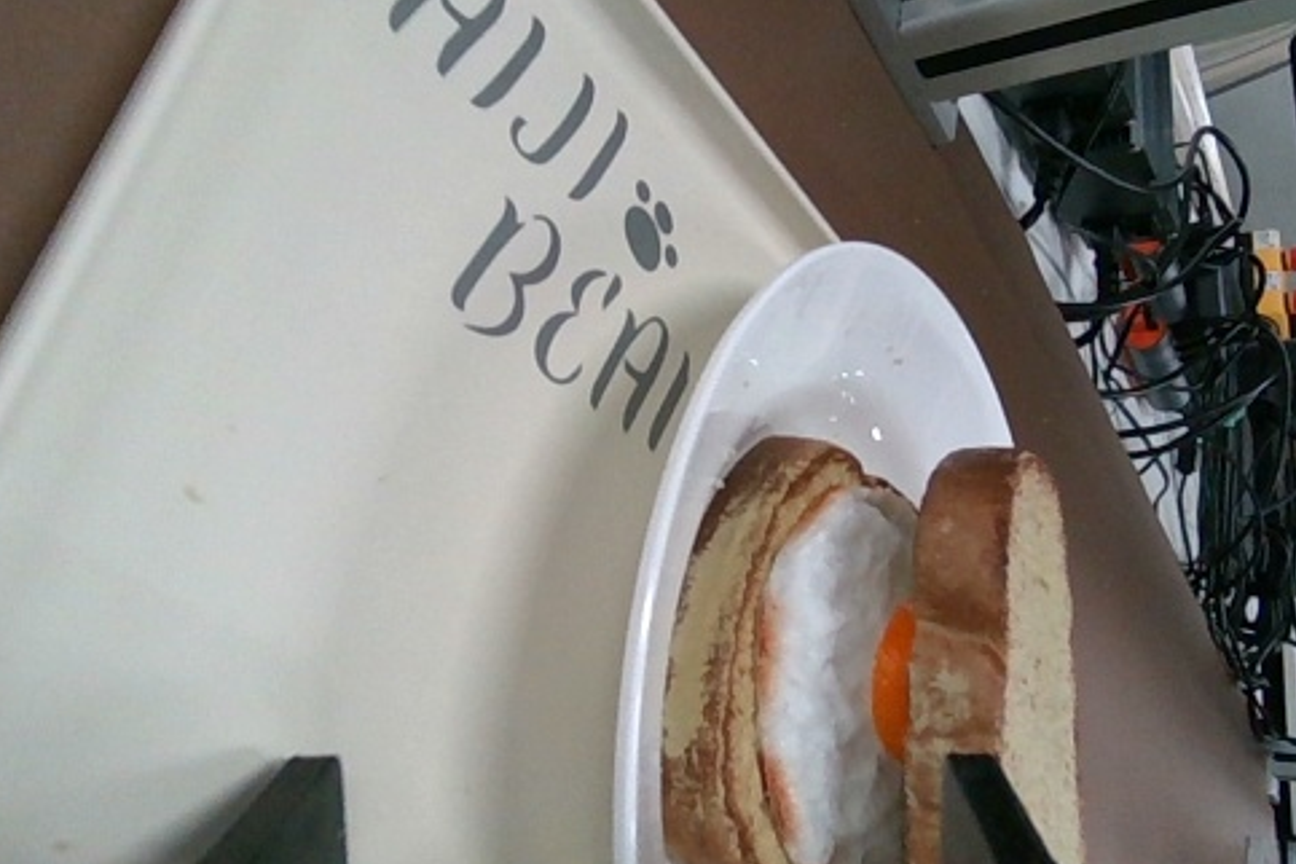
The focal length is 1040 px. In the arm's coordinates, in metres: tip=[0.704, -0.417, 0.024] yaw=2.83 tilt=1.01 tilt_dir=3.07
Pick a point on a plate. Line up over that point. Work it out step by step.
Plate: at (851, 352)
Spot straight below the gripper: (632, 776)
Error right in the picture ≈ 0.104 m
Error up in the picture ≈ 0.081 m
Picture right, in the arm's axes = (cos(yaw), sin(yaw)) = (cos(2.83), sin(2.83)) = (-0.952, 0.307)
Picture up, in the arm's axes = (-sin(yaw), cos(yaw)) = (-0.307, -0.952)
Move = error right * picture right + error up * picture up = 0.104 * (-0.952, 0.307) + 0.081 * (-0.307, -0.952) = (-0.124, -0.045) m
New position = tip + move = (0.704, -0.417) + (-0.124, -0.045) = (0.580, -0.462) m
Distance to move = sqrt((-0.124)^2 + (-0.045)^2) = 0.132 m
Lined up already (within 0.02 m)? 0.132 >= 0.02, so no
